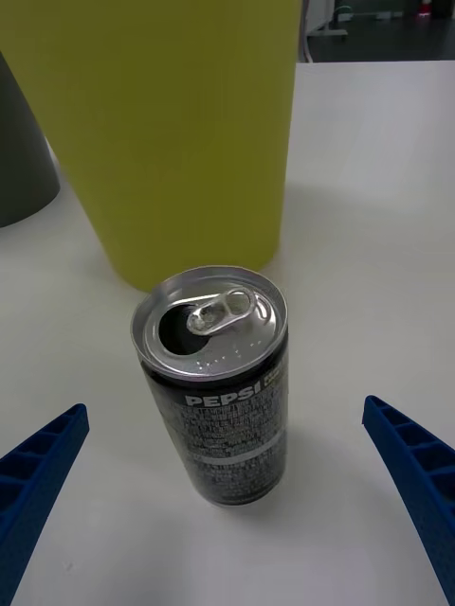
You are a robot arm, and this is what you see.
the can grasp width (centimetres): 4.9
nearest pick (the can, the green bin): can
